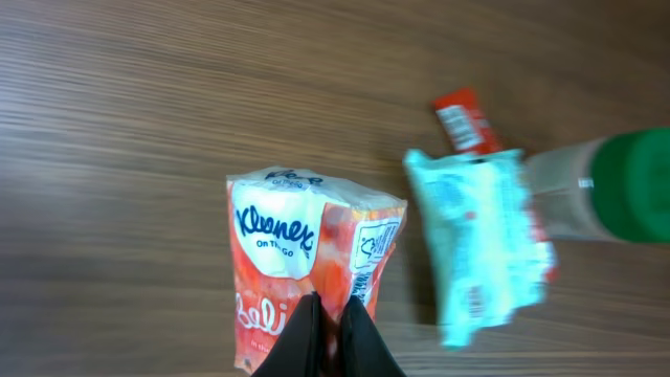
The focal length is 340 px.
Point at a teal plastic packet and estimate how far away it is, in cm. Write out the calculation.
Location: (471, 193)
Opposite edges: (461, 154), (497, 325)
Size in pixels = sqrt((497 - 461)^2 + (325 - 154)^2) = 175 px
Physical size: about 11.5 cm
Depth = focal length * physical size / size in pixels = 340 * 11.5 / 175 = 22.3 cm
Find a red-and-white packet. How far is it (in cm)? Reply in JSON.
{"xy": [456, 106], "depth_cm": 24.7}
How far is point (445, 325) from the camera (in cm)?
21.8
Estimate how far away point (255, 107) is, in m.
0.22
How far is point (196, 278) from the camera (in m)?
0.20
